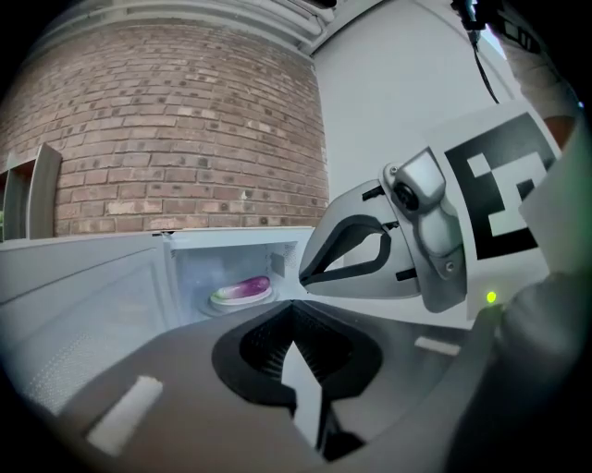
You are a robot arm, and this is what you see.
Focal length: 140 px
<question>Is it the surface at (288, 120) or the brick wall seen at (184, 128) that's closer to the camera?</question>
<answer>The brick wall seen at (184, 128)</answer>
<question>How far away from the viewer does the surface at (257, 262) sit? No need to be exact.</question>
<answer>Roughly 0.54 m</answer>
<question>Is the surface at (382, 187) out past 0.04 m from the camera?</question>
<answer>Yes</answer>
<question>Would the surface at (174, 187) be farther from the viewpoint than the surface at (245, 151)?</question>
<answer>No</answer>
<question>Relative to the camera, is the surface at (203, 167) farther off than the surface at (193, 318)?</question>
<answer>Yes</answer>
